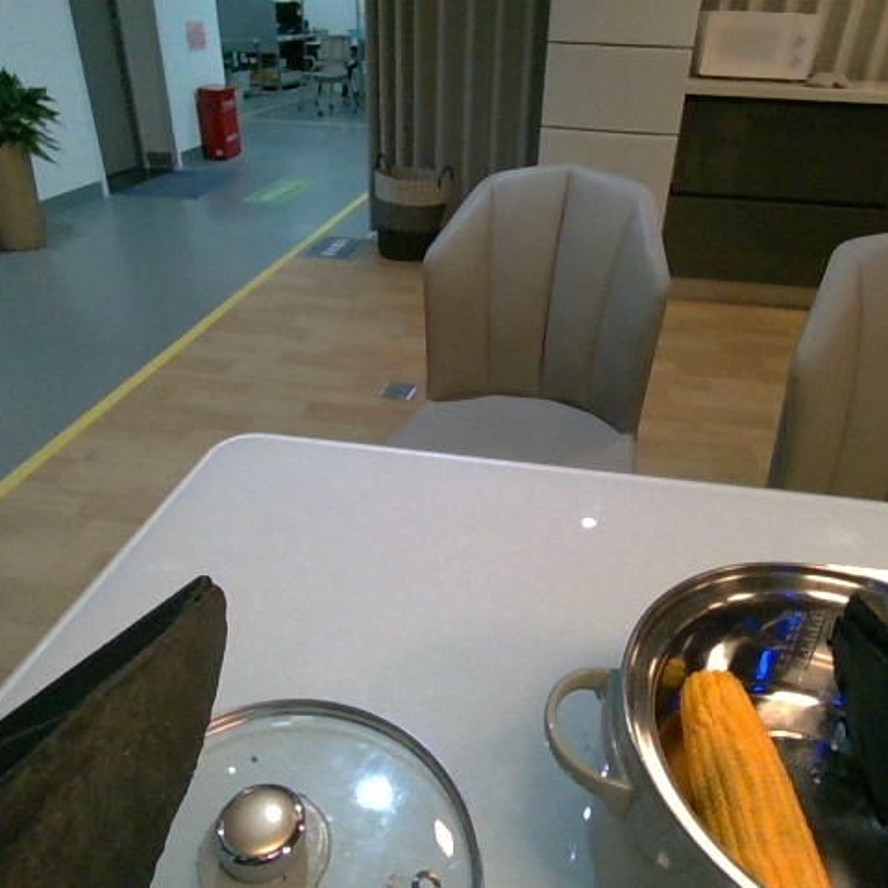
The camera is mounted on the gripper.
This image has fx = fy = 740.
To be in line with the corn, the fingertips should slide 123 mm right.
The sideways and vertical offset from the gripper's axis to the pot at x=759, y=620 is 170 mm right and 235 mm down.
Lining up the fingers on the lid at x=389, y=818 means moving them 51 mm left and 345 mm down.
